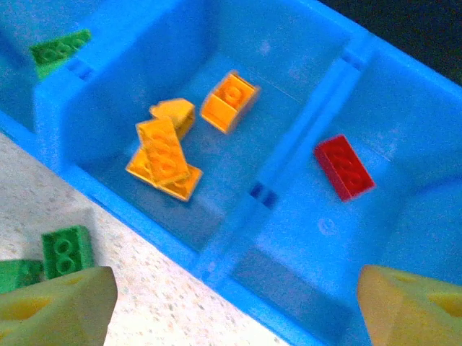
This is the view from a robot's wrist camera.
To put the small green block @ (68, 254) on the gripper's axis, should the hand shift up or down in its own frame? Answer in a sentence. Move the gripper down.
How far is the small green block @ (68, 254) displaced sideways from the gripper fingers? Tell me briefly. 143 millimeters to the left or so.
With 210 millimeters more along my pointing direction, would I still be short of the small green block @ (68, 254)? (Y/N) N.
